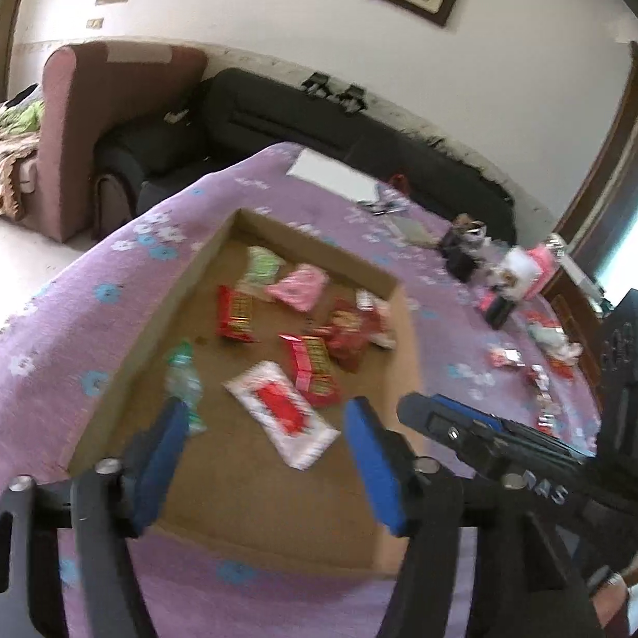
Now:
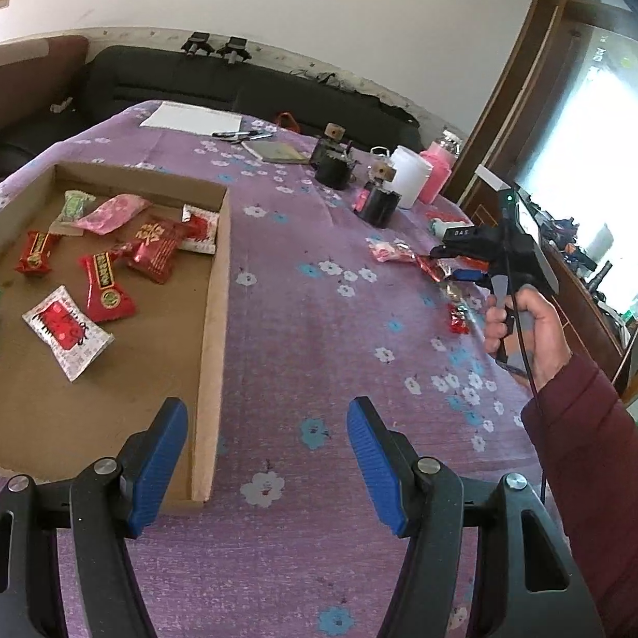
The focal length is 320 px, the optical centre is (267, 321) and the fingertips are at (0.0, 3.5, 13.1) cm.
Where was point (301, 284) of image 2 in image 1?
[446, 385]
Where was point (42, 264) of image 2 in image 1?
[249, 334]
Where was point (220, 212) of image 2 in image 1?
[391, 303]
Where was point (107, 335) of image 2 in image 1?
[333, 429]
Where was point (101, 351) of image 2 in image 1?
[328, 445]
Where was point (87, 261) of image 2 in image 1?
[294, 341]
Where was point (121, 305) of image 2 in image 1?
[331, 395]
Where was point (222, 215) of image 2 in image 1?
[398, 310]
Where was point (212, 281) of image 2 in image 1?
[394, 378]
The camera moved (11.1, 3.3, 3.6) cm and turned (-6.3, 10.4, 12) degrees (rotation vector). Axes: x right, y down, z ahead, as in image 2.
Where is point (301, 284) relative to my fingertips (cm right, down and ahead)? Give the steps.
Same point in image 1: (446, 385)
Lens distortion: too large to triangulate
Depth by eye ≈ 29.8 cm
Right of the camera = (x − centre x) × depth / focal length = (301 − 267) × 29.8 / 320 = 3.2 cm
Down from the camera = (y − centre y) × depth / focal length = (284 − 321) × 29.8 / 320 = -3.4 cm
Offset = (right, down, depth) − fingertips = (3.2, -3.4, 29.8) − (0.0, 3.5, 13.1) = (3.2, -6.9, 16.7) cm
If I closed now, would that point be between the fingertips? no
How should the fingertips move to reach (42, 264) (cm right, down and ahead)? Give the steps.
Same point in image 1: (249, 334)
Lens distortion: too large to triangulate
Depth by eye ≈ 19.3 cm
Right of the camera ≈ -16.8 cm
Down from the camera ≈ -4.2 cm
Offset = (right, down, depth) − fingertips = (-16.8, -4.2, 19.3) − (0.0, 3.5, 13.1) = (-16.8, -7.7, 6.2) cm
If I closed now, would that point be between the fingertips? no
